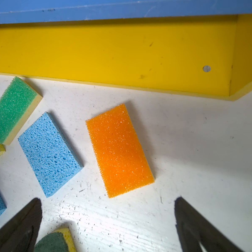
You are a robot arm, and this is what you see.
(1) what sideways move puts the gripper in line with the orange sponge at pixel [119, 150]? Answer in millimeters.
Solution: Right 18 mm.
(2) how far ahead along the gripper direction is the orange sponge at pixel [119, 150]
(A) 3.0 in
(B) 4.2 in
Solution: (B)
